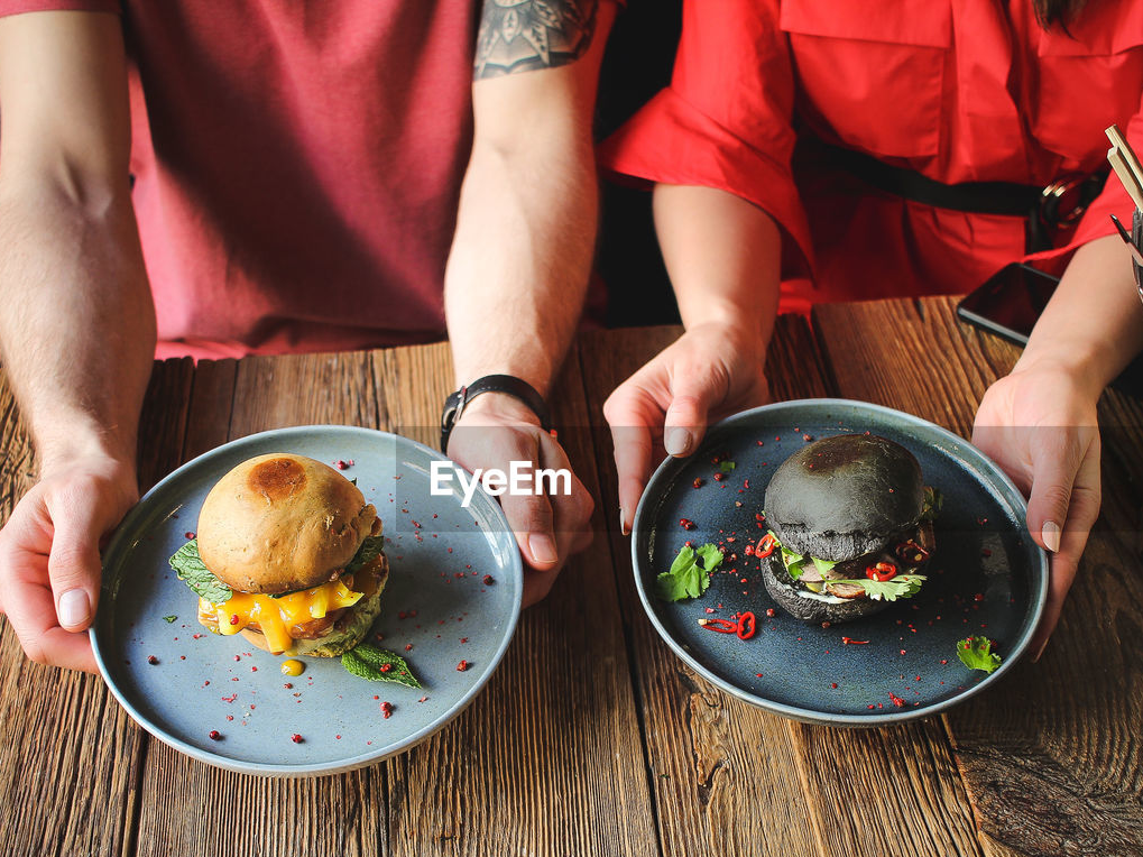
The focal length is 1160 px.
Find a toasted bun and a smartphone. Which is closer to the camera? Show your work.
Toasted bun: at (282, 525), depth ≈ 56.8 cm
Smartphone: at (1028, 303), depth ≈ 79.8 cm
Comparison: 56.8 < 79.8
Answer: toasted bun
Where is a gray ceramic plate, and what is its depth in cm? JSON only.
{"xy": [324, 689], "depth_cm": 57.9}
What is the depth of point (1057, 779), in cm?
56.4
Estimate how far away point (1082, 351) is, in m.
0.707
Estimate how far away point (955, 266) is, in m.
0.956
